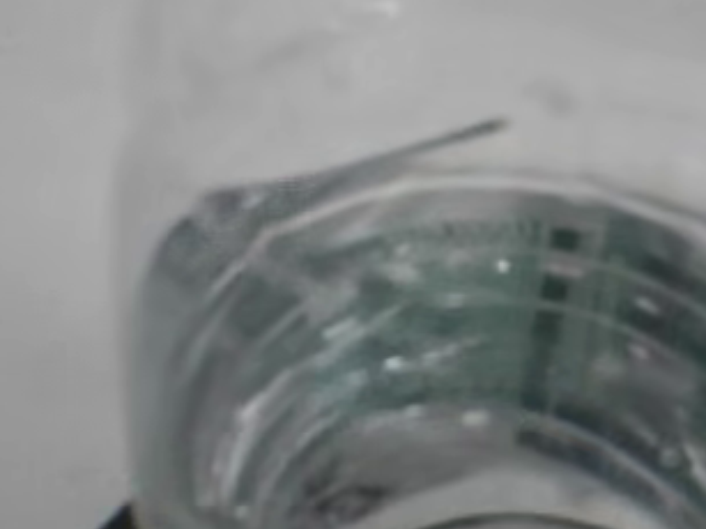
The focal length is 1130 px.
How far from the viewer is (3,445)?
0.613 feet

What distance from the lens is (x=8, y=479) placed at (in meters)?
0.181

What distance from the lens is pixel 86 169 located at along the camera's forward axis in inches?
9.96

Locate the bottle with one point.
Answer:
[532, 343]

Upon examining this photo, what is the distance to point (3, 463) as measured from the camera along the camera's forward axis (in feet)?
0.603

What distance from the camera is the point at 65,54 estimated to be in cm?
29.3
